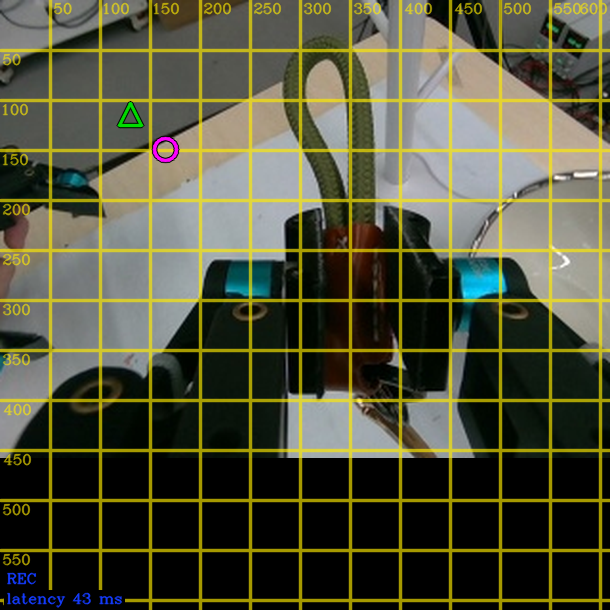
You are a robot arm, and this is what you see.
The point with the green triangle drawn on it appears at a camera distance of 1367 mm.
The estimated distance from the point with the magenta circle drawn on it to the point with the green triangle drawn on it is 1057 mm.
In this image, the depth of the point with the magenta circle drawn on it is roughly 443 mm.
